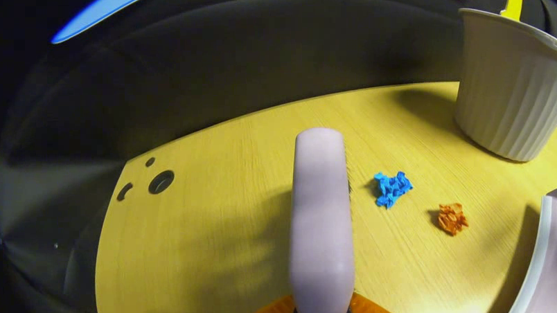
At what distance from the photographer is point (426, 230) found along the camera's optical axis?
0.556ft

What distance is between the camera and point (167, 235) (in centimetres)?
23.9

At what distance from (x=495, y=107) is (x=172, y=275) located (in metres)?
0.474

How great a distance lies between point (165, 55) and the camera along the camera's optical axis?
0.272 metres

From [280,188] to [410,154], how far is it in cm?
17.9

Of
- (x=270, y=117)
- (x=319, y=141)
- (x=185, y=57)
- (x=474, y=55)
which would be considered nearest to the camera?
(x=319, y=141)

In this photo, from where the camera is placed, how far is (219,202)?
26.2cm

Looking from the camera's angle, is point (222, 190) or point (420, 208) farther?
point (222, 190)

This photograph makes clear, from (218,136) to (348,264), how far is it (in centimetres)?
34.6

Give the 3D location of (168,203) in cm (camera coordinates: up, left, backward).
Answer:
(-6.7, 16.1, -28.4)

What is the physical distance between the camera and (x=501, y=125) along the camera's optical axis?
7.52 inches

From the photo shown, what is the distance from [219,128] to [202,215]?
0.696 ft

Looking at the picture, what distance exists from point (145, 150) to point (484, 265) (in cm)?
57.5

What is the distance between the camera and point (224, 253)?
205mm

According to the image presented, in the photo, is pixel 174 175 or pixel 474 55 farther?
pixel 174 175

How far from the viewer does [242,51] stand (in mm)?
300

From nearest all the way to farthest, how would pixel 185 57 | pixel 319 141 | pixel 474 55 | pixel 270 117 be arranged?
pixel 319 141 → pixel 474 55 → pixel 185 57 → pixel 270 117

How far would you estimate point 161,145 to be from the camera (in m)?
0.414

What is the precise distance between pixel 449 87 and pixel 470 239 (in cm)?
44.8

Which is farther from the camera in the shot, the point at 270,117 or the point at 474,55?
the point at 270,117

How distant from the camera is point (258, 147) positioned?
334mm

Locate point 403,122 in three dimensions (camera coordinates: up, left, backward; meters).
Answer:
(0.072, -0.200, -0.321)

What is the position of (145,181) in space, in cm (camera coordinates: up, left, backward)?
(-3.6, 24.1, -34.4)
